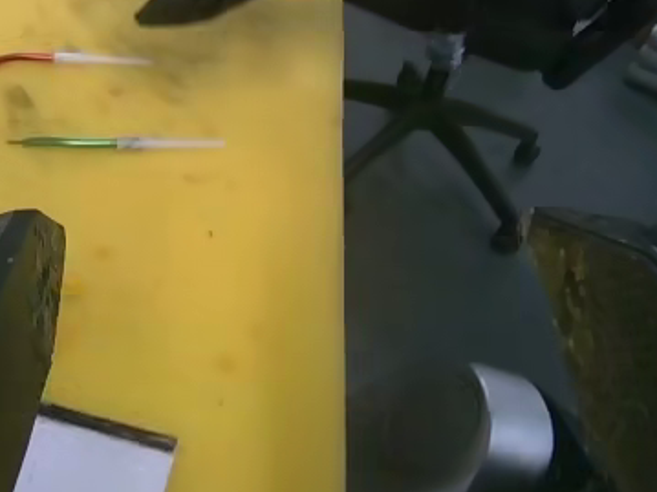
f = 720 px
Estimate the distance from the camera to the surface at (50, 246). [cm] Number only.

9.2

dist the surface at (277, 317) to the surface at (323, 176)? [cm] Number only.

7.7

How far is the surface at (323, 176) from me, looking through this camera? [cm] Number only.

29.0

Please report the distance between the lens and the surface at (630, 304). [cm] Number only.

8.4

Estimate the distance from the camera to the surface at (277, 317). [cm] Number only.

23.4

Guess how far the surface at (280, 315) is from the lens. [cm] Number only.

23.4

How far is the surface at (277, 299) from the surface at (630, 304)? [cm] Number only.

16.3

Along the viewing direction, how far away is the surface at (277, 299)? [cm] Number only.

23.9

